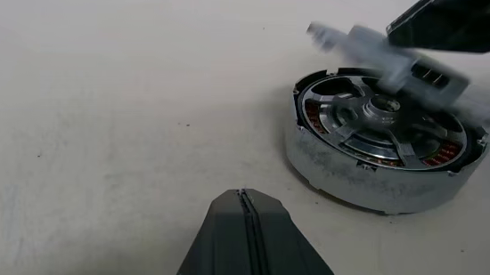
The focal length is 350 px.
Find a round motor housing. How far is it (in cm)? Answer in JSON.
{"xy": [384, 154], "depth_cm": 15.1}
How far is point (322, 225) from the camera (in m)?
0.155
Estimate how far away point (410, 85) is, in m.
0.159
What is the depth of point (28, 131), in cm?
20.0
